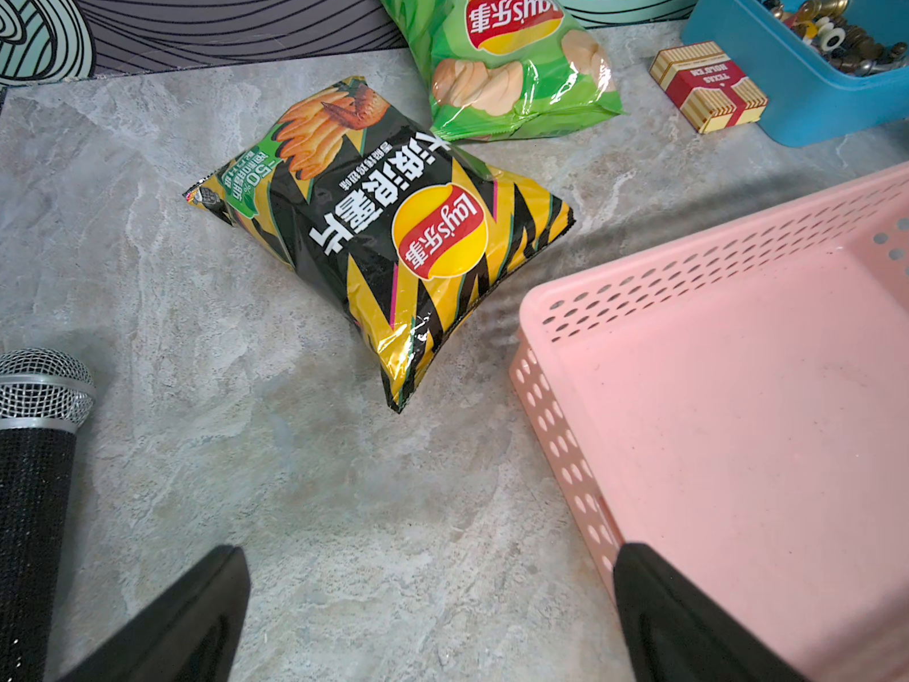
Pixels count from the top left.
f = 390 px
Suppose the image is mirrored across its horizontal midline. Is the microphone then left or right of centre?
Left.
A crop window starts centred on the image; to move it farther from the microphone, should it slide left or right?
Right.
